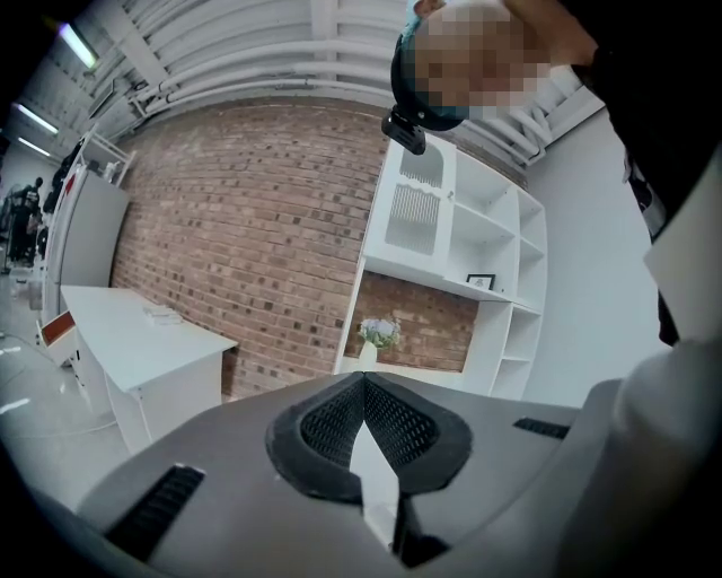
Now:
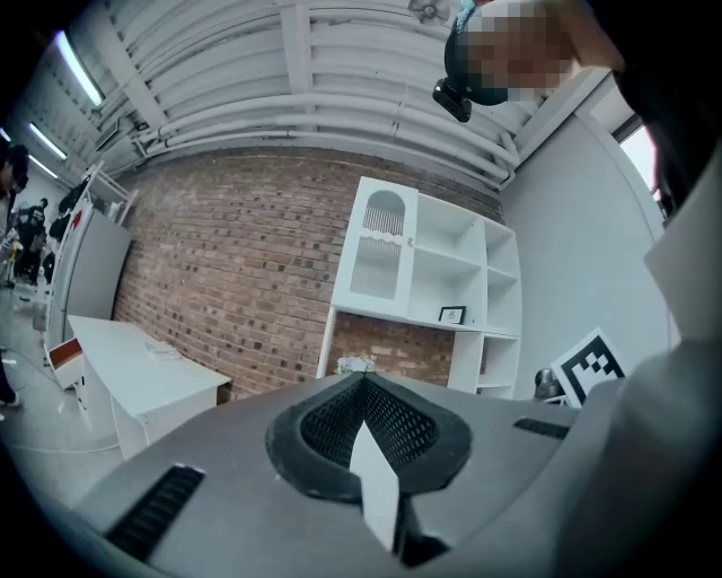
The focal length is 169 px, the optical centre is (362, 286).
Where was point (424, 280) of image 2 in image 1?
[456, 243]
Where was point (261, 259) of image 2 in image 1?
[273, 210]
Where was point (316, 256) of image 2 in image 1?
[336, 209]
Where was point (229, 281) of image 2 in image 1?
[237, 235]
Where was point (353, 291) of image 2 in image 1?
[388, 243]
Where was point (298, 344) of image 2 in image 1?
[314, 305]
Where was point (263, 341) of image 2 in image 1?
[274, 301]
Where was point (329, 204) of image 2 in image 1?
[352, 155]
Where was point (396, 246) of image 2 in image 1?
[435, 199]
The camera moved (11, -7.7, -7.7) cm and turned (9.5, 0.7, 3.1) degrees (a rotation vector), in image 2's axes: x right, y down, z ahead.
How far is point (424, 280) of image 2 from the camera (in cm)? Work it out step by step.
Match in image 1: (456, 243)
Lens distortion: too large to triangulate
Depth by eye ~ 96.9 cm
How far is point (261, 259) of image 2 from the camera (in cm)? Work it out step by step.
Match in image 1: (273, 210)
Lens distortion: too large to triangulate
Depth by eye ~ 95.4 cm
